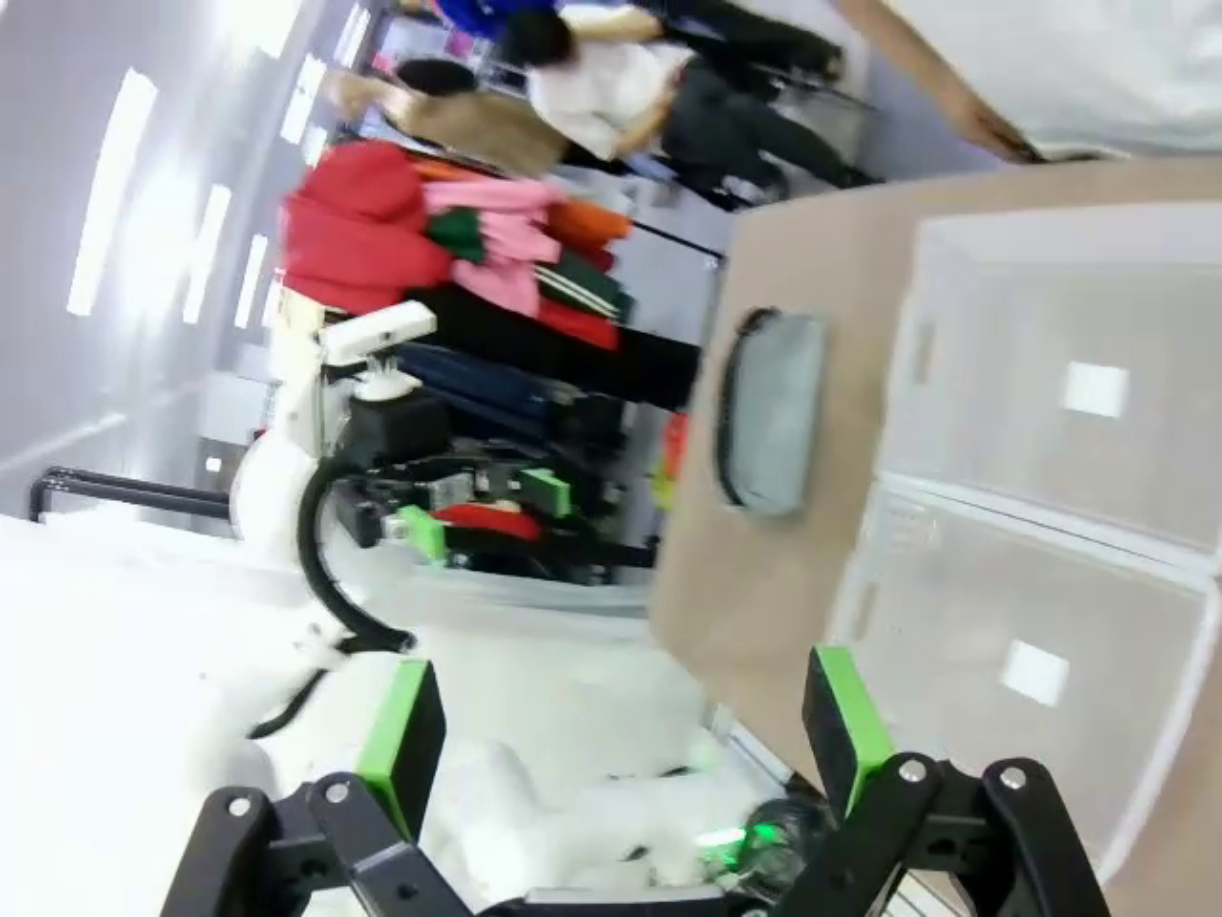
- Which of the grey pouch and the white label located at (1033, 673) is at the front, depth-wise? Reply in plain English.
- Comparing the grey pouch with the white label located at (1033, 673), the nearer to the camera is the white label.
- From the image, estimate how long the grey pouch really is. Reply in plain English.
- The maximum extent of the grey pouch is roughly 20.7 centimeters.
